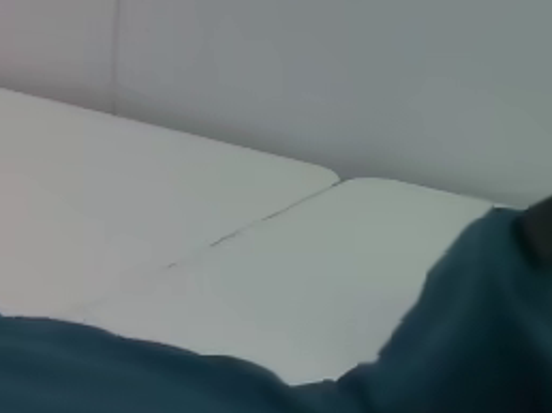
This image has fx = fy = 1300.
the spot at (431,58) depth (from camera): 84.5 centimeters
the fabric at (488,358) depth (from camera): 49.6 centimeters
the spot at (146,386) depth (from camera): 53.9 centimeters
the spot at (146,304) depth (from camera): 63.5 centimeters
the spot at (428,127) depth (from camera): 85.9 centimeters
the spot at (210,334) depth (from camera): 60.8 centimeters
